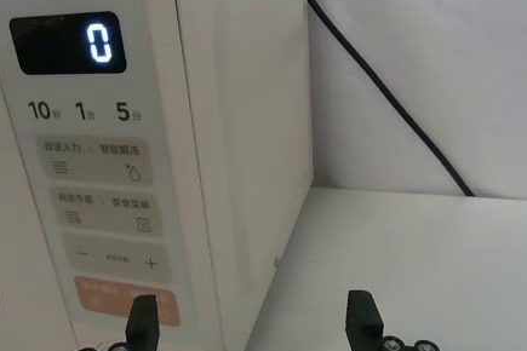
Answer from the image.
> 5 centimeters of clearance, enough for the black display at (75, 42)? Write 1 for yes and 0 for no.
1
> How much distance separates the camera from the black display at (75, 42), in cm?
Approximately 18.9 centimeters
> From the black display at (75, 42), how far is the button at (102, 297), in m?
Approximately 0.132 meters
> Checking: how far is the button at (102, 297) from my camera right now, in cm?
Approximately 24.6 centimeters
